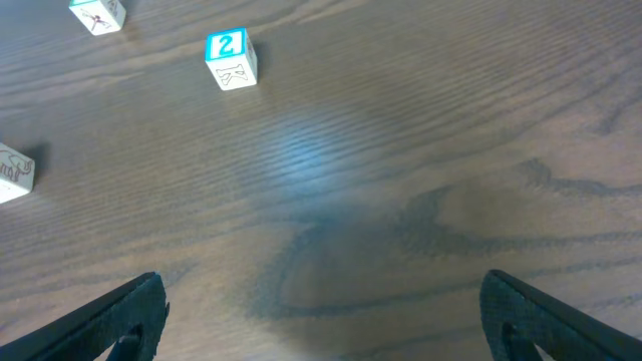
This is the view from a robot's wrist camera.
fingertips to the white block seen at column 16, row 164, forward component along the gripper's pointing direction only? 0.140 meters
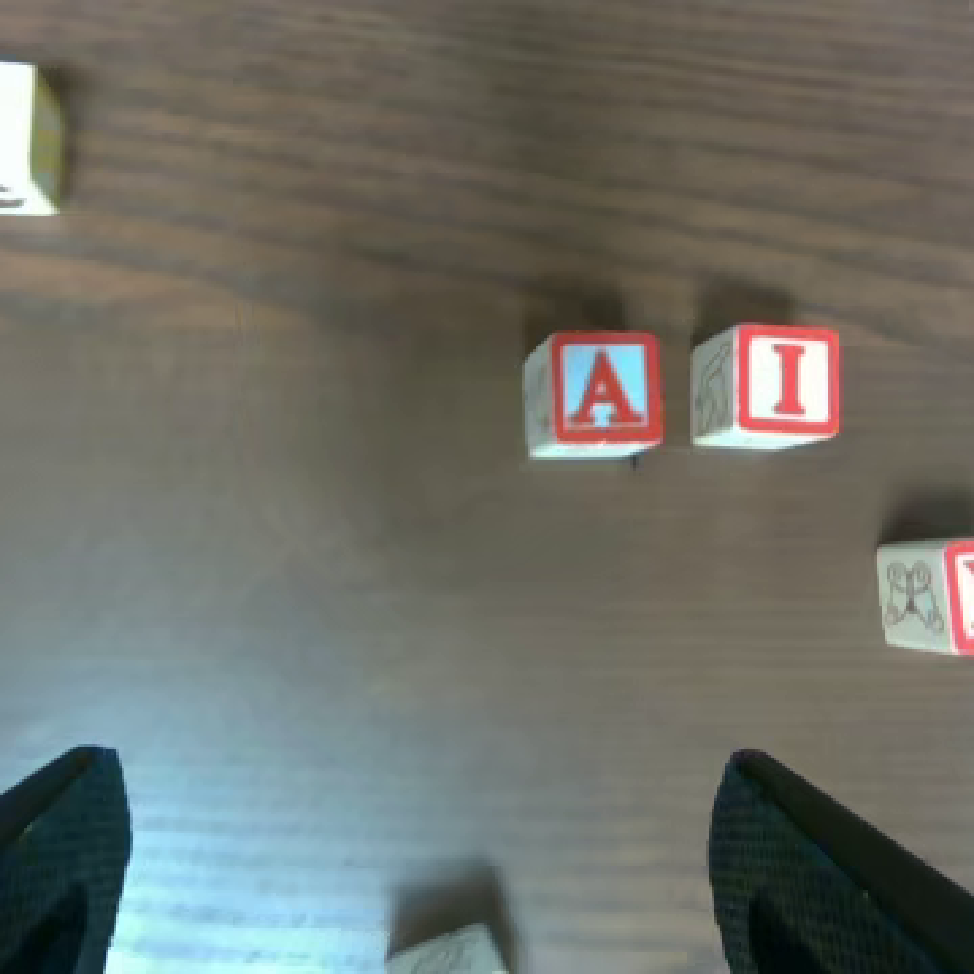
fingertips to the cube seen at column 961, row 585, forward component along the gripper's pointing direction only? 0.131 meters
